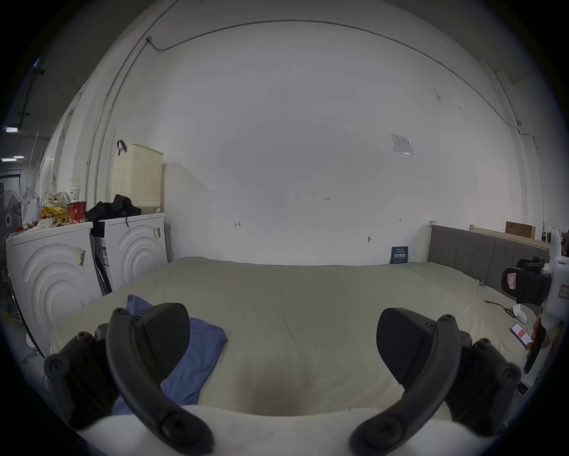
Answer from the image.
The estimated depth of the surface at [419, 267] from the camera is 0.967m.
For the surface at [319, 105] versus the surface at [307, 362], closer to the camera is the surface at [307, 362].
In this image, the depth of the surface at [218, 175] is roughly 1.159m.
The surface at [289, 178] and the surface at [297, 209] are 0.221m apart.
